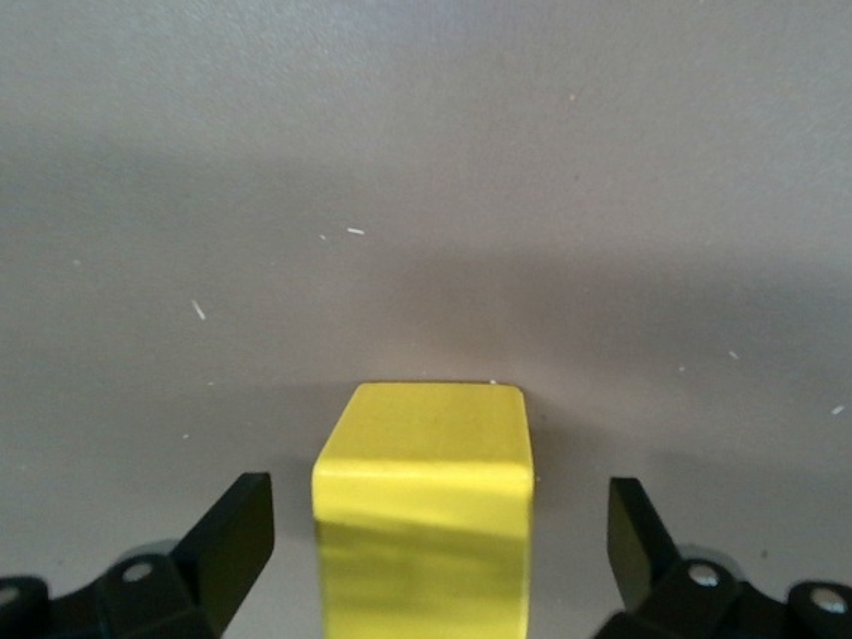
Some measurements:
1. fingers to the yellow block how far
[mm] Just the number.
38
